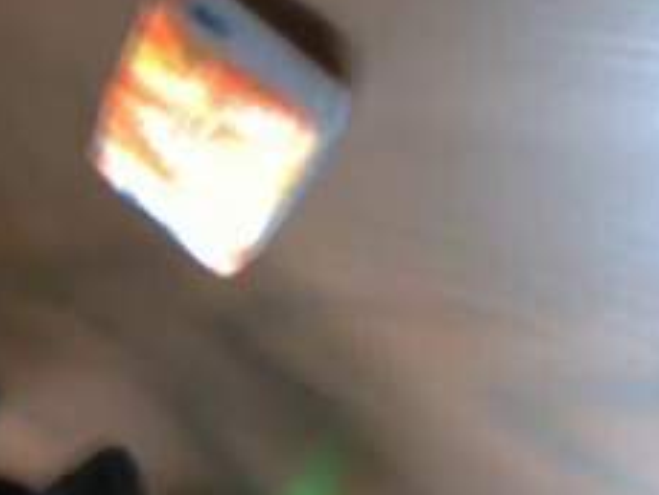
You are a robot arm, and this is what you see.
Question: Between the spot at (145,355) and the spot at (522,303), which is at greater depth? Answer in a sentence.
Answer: Measured from the camera, the farther of the spot at (145,355) and the spot at (522,303) is the spot at (145,355).

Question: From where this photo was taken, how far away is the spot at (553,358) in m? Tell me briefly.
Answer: The spot at (553,358) is at a depth of 0.290 m.

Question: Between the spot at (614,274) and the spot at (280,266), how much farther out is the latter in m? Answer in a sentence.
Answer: Measured from the camera, the spot at (280,266) sits behind the spot at (614,274) by 0.073 m.

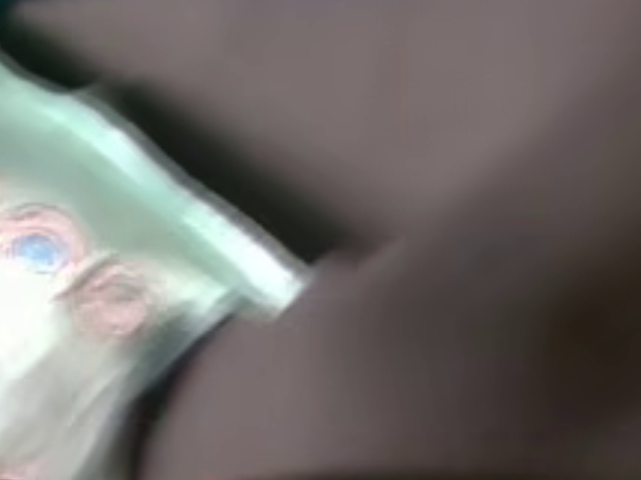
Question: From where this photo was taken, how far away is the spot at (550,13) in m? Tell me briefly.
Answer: The spot at (550,13) is at a depth of 0.165 m.

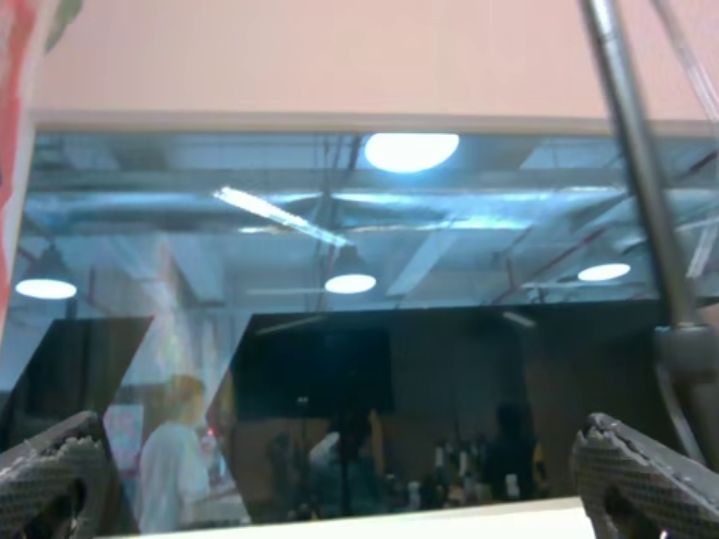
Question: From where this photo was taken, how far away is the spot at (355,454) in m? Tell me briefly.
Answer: The spot at (355,454) is at a depth of 1.014 m.

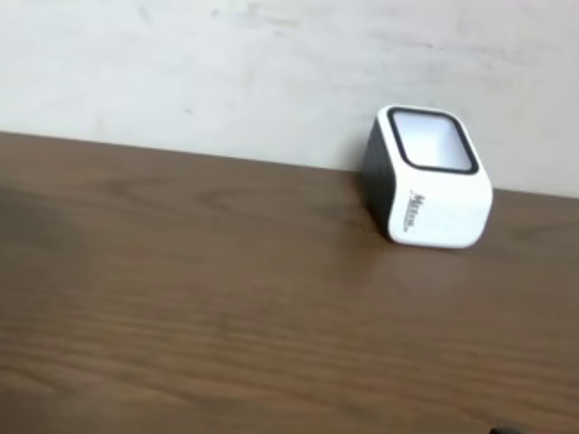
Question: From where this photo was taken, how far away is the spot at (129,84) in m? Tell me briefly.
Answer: The spot at (129,84) is at a depth of 0.561 m.

